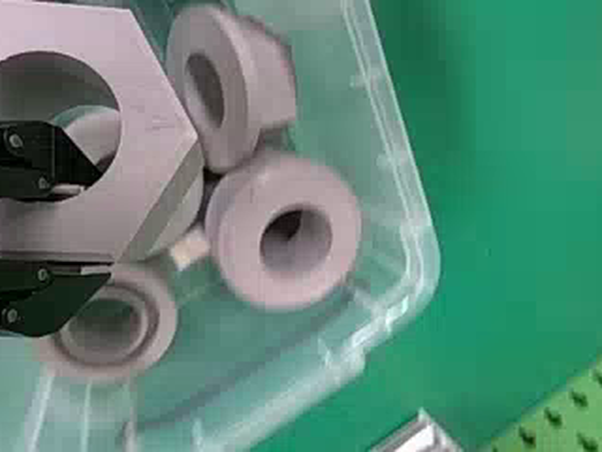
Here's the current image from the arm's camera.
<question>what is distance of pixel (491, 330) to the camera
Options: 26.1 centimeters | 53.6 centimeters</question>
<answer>53.6 centimeters</answer>
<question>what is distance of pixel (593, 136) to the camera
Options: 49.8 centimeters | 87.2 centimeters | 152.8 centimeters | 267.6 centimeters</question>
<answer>49.8 centimeters</answer>
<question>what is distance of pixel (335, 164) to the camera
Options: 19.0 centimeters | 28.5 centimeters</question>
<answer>28.5 centimeters</answer>
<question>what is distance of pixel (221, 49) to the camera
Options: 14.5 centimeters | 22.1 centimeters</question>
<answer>22.1 centimeters</answer>
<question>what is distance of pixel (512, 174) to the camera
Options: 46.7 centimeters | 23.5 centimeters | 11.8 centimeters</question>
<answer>46.7 centimeters</answer>
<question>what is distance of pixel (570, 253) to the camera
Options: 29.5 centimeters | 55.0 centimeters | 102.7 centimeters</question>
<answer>55.0 centimeters</answer>
